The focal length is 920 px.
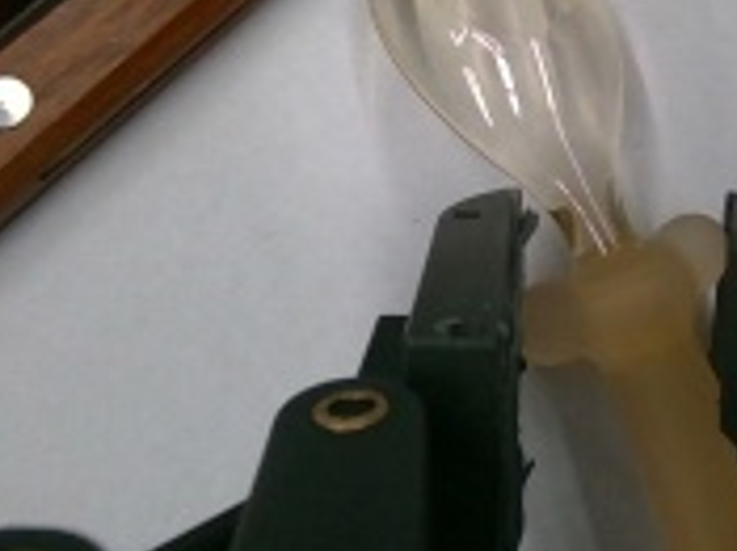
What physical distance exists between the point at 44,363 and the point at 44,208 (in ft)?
0.059

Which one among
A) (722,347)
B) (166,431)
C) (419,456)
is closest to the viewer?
(419,456)

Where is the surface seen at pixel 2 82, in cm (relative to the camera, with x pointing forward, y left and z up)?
(10.8, 4.0, 2.2)

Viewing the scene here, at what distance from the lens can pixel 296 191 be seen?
4.38 inches

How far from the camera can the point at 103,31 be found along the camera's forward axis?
0.354ft

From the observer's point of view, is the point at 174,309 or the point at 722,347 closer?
the point at 722,347

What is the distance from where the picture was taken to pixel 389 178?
4.34 inches

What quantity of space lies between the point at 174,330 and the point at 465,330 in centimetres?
4.7

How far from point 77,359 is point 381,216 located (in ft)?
0.124

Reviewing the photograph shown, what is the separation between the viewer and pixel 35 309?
0.113 meters

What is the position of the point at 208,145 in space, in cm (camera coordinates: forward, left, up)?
(11.3, 1.8, 1.6)

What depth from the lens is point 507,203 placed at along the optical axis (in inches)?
3.63

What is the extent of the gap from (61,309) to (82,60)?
28 mm

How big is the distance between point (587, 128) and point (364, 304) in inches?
1.33

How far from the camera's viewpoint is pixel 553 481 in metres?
0.091

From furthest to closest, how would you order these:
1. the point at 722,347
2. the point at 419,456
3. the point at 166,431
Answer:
the point at 166,431
the point at 722,347
the point at 419,456

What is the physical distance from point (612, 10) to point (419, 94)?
0.027 m

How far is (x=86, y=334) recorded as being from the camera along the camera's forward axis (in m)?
0.112

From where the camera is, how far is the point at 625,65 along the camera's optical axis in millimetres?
101

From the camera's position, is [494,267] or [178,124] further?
[178,124]

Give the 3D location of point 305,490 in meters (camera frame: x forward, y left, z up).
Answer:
(0.064, 0.004, -0.014)

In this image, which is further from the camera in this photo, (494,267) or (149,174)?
(149,174)

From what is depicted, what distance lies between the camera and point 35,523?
0.111 meters
